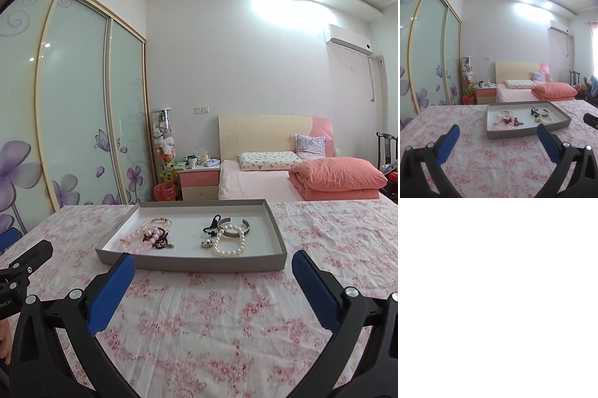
Q: From where this photo was taken, how far away is the grey tray at (278, 239)?
[A] 22 inches
[B] 81 inches
[C] 42 inches
[D] 12 inches
A: D
Q: From where this photo was taken, how far away is the flowery bedsheet at (245, 306)?
[A] 8 inches
[B] 4 inches
A: A
Q: From where this photo was taken, how far away is the point at (358, 186)?
[A] 70 inches
[B] 37 inches
[C] 19 inches
A: B
Q: From where this photo was taken, how far away is the point at (117, 239)?
[A] 15 inches
[B] 10 inches
[C] 22 inches
A: A
Q: From where this photo was taken, how far away is the point at (122, 323)?
[A] 36 inches
[B] 17 inches
[C] 8 inches
[D] 4 inches
A: C
Q: From where this photo was taken, how far away is the point at (213, 300)?
[A] 15 inches
[B] 25 inches
[C] 9 inches
A: C
